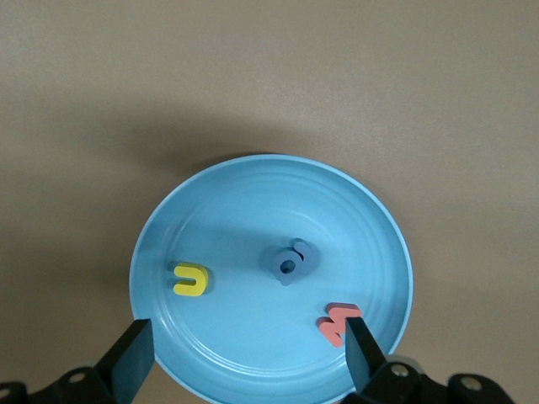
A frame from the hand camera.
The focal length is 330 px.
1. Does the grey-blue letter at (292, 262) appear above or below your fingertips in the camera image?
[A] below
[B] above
[B] above
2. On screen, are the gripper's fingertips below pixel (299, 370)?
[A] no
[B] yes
[A] no
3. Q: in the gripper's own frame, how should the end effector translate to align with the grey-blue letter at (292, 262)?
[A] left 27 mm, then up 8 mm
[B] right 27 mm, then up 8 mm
[B] right 27 mm, then up 8 mm
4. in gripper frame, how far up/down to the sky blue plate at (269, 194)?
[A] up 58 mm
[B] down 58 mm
[A] up 58 mm
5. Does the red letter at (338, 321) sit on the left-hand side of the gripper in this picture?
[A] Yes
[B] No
[B] No
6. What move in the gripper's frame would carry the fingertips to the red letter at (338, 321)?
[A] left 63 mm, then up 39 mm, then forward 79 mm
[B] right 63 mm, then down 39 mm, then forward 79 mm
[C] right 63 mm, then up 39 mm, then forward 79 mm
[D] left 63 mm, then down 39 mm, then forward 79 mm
[B] right 63 mm, then down 39 mm, then forward 79 mm
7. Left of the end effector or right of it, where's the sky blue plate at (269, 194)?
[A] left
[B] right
[B] right
